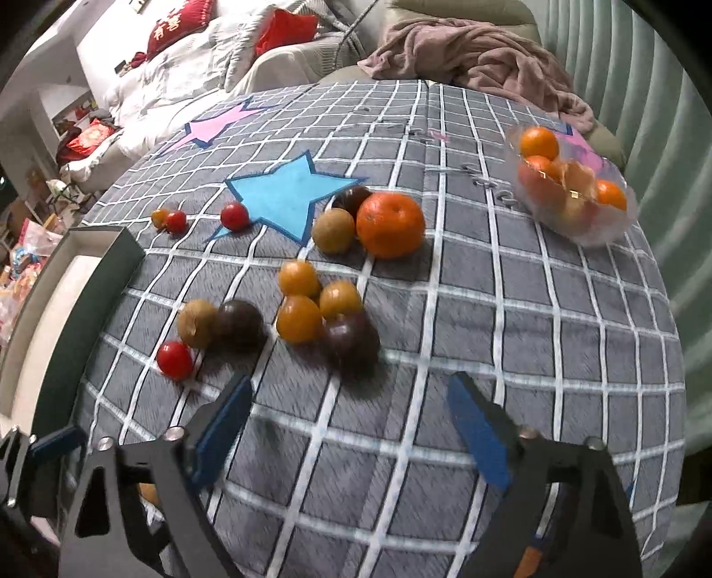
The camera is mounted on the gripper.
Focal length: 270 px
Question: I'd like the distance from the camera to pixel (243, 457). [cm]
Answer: Around 10.7 centimetres

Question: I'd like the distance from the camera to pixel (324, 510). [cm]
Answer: Around 9.2 centimetres

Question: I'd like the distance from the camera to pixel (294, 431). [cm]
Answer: Around 11.3 centimetres

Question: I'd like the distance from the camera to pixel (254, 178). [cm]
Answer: Around 22.4 centimetres

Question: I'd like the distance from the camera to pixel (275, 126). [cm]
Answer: Around 29.4 centimetres

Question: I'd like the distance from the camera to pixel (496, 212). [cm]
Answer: Around 17.2 centimetres

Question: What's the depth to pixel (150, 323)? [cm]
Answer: Around 15.3 centimetres

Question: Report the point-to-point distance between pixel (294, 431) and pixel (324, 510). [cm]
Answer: Around 3.9 centimetres

